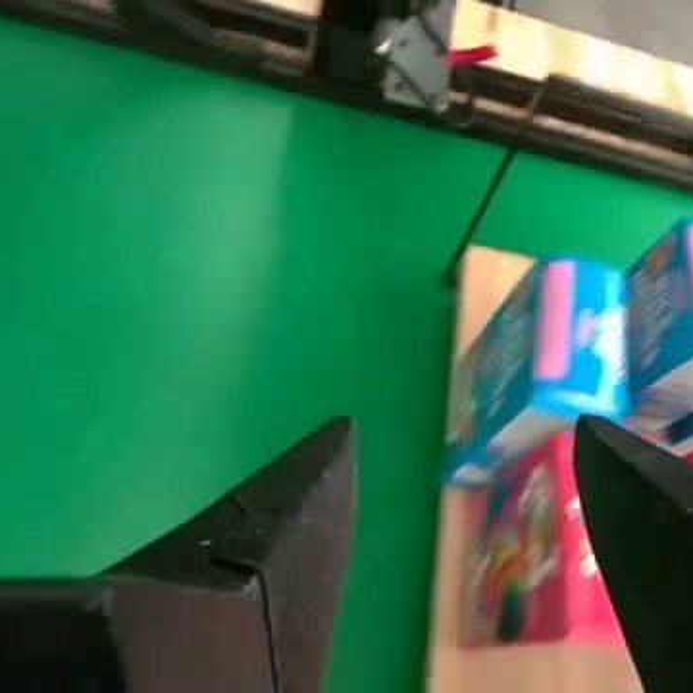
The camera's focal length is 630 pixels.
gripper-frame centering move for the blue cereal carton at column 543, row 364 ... 4 centimetres to the right / 4 centimetres down
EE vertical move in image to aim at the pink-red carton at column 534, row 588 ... down
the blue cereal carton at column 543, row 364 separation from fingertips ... 14 centimetres
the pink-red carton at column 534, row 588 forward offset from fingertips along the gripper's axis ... 9 centimetres
